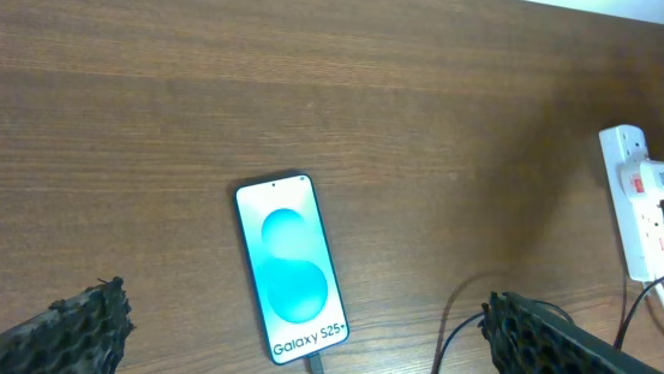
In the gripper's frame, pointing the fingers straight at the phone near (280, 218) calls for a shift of 3.0 centimetres left and 12.2 centimetres down.
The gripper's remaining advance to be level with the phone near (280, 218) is 23.0 centimetres.
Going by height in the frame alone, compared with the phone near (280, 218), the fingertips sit lower.
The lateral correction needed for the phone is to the left.
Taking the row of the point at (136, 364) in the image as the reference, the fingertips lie above it.
